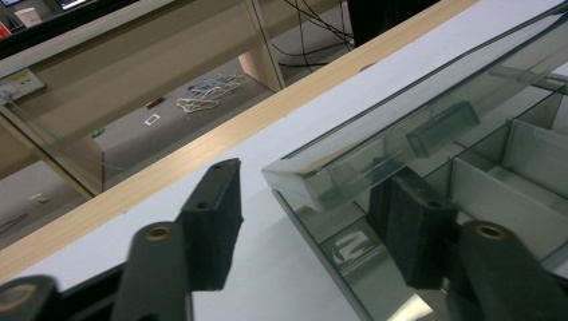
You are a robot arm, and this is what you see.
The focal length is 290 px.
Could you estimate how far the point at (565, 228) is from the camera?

12.8cm

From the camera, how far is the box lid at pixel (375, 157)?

8.0cm

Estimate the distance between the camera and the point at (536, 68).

9.0cm

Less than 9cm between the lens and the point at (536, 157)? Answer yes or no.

No

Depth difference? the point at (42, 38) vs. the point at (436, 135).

71.2cm

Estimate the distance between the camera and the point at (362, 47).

45.9cm

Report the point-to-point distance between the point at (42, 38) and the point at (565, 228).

109.9cm

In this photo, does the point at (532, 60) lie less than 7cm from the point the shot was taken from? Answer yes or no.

No

